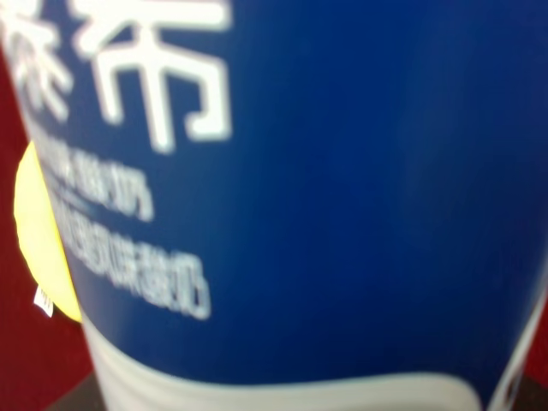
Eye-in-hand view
pixel (x=44, y=241) camera depth:
40.5 cm
pixel (x=37, y=233) observed depth:
40.9 cm
range to pixel (x=62, y=371):
43.3 cm
range to pixel (x=50, y=391):
43.5 cm
